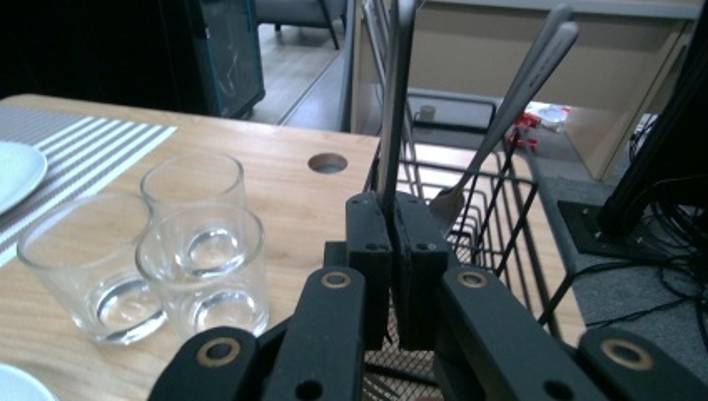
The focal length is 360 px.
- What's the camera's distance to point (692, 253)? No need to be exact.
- about 1.2 metres
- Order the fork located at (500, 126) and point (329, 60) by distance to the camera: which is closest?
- the fork located at (500, 126)
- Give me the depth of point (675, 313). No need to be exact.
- about 1.1 metres
